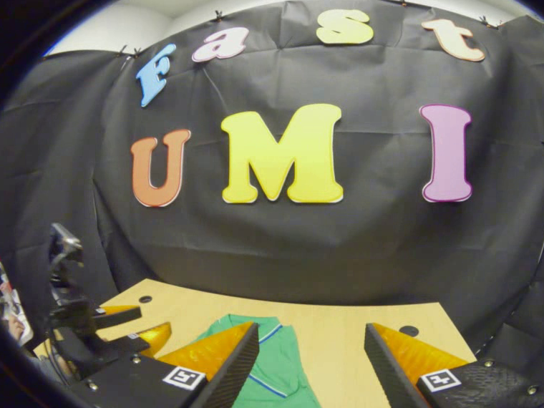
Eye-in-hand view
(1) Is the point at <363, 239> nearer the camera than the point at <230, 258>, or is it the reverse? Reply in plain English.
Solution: The point at <363, 239>.
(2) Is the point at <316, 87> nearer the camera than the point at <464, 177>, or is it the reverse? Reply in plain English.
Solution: The point at <464, 177>.
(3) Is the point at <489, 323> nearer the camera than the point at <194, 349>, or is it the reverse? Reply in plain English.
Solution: The point at <194, 349>.
